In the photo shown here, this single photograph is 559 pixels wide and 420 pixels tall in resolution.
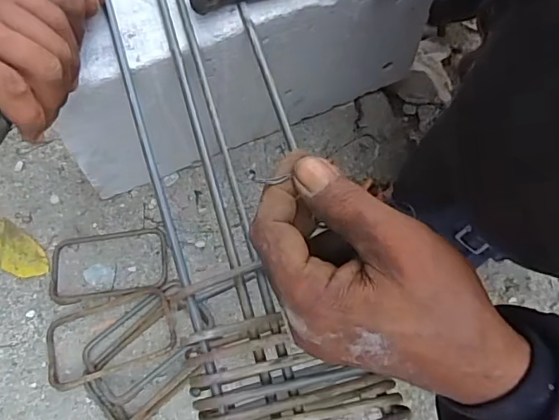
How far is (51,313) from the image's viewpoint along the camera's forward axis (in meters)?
0.466

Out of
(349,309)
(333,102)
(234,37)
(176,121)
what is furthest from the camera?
(333,102)

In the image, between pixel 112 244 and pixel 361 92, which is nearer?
pixel 112 244

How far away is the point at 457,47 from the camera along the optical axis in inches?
29.10

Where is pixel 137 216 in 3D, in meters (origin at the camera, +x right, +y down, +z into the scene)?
(-0.154, 0.006, 0.518)

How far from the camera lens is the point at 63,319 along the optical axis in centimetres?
45.9

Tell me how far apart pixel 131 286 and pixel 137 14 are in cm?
25.7

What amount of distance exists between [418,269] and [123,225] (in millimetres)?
379

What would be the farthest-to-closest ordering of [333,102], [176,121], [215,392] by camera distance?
[333,102] → [176,121] → [215,392]

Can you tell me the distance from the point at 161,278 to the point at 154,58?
8.83 inches

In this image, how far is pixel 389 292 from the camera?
20.5cm

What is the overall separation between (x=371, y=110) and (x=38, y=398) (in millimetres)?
470

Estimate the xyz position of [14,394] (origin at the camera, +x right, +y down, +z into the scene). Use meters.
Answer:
(-0.244, 0.170, 0.426)

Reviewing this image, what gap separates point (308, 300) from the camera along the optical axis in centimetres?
21.1

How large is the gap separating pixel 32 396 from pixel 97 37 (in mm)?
322

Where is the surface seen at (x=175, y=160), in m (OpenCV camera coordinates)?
(-0.114, -0.053, 0.527)

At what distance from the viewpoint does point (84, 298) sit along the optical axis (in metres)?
0.469

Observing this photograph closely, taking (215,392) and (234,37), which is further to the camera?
(234,37)

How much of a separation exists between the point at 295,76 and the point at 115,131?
0.594 feet

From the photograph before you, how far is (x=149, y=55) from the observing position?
358 millimetres

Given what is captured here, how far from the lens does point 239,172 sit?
55.3 centimetres

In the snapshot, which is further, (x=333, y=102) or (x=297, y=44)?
(x=333, y=102)

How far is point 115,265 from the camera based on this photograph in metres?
0.492
